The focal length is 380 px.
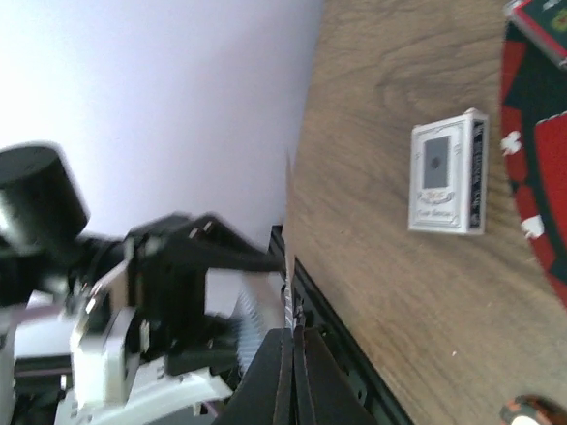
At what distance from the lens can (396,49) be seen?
0.388 m

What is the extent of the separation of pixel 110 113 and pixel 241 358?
0.483m

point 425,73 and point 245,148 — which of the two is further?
point 245,148

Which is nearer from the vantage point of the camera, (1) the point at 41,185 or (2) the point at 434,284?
(1) the point at 41,185

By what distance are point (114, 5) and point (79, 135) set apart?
0.649 ft

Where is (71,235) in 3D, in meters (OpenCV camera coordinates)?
(-0.155, 0.017, 0.275)

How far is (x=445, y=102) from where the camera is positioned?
320 mm

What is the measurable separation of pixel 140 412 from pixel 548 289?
1.369 ft

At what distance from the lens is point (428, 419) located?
0.326 m

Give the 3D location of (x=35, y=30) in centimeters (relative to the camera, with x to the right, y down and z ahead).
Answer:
(-34.3, -25.2, 51.9)

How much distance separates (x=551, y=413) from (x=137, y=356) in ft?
0.841

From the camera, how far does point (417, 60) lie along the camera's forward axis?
0.356 meters

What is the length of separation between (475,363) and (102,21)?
61.7 centimetres

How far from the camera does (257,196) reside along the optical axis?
0.719 m

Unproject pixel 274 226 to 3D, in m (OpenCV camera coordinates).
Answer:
(-0.018, 0.027, 0.752)

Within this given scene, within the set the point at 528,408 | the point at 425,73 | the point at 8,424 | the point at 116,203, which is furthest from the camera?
the point at 116,203

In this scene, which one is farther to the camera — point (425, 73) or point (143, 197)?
point (143, 197)

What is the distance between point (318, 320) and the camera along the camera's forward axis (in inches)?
20.45

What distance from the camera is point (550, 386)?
0.751 feet

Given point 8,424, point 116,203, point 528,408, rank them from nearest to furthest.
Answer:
point 528,408 < point 8,424 < point 116,203

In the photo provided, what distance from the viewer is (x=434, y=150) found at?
11.95 inches

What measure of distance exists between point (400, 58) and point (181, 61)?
356 millimetres

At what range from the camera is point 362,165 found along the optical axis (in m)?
0.444
